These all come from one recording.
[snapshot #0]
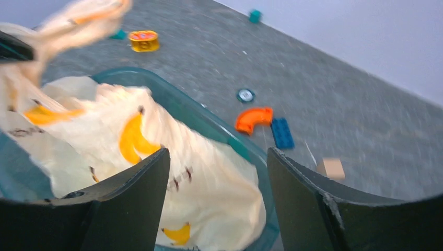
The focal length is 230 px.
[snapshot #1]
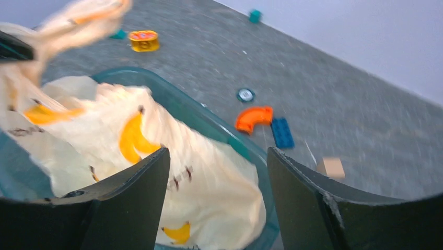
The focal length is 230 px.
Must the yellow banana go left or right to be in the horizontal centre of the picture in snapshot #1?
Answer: Right.
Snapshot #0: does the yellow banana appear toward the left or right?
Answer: Left.
